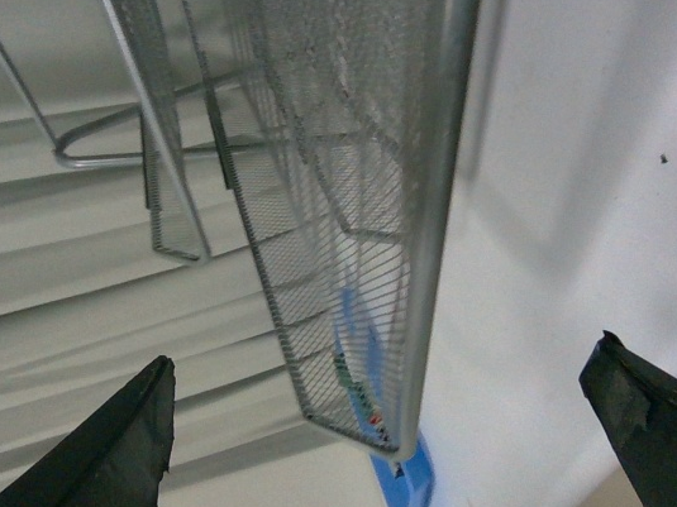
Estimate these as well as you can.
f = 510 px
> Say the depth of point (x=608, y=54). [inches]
6.7 in
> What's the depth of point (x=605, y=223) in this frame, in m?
0.194 m
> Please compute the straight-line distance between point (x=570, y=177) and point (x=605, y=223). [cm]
2.5 cm
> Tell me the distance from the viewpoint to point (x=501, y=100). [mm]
242 mm
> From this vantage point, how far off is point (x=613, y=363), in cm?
9.5 cm
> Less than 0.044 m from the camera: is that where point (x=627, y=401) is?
Nope
